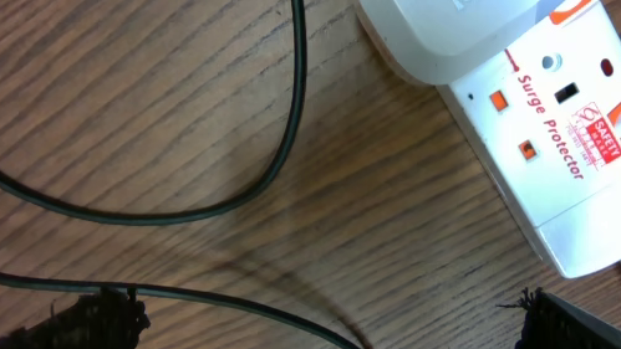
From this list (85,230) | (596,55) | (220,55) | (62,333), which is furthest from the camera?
(85,230)

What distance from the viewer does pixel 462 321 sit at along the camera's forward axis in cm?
19.3

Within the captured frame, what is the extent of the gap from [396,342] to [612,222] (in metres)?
0.11

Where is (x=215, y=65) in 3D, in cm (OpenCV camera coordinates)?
(-4.0, -4.7, 17.4)

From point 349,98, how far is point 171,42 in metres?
0.08

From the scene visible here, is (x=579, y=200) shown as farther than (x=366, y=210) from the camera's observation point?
No

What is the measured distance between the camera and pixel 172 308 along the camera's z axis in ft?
0.66

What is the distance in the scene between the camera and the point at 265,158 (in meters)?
0.18

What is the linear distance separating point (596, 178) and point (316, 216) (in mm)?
115

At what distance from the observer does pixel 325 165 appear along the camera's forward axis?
18.1 cm

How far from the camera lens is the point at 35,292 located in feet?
0.67

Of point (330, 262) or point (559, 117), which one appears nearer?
point (559, 117)

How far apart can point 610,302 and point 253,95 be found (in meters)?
0.20

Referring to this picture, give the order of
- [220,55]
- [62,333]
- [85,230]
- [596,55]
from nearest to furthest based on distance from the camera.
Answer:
[62,333] < [596,55] < [220,55] < [85,230]

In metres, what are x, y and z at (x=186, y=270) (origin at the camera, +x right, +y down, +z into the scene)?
(-0.059, 0.045, 0.196)

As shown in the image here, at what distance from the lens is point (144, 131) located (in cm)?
18.2

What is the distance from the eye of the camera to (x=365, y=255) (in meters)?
0.19

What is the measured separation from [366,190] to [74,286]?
13.3 centimetres

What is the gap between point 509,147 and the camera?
0.15 metres

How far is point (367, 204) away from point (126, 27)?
0.13 meters

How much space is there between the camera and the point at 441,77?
11.8 cm

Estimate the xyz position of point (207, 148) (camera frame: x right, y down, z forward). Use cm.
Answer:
(-4.5, -1.2, 18.2)
